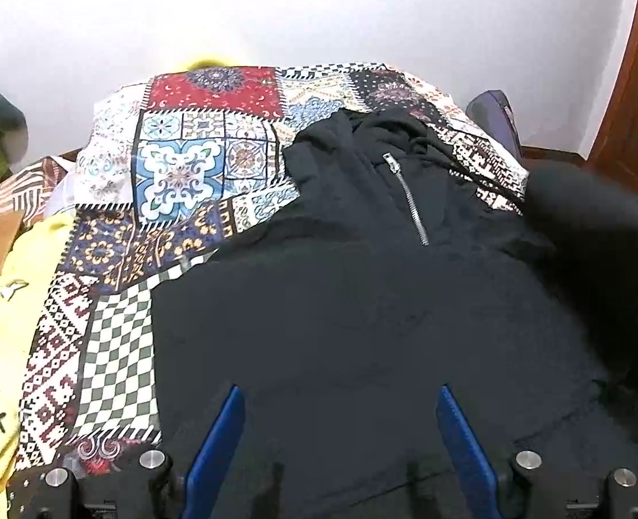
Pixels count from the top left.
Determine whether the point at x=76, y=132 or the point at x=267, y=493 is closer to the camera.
The point at x=267, y=493, I think.
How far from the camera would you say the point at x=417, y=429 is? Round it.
Its depth is about 0.20 m.
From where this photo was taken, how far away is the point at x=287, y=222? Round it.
Roughly 0.31 m.
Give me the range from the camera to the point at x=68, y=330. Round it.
0.31 m from the camera.
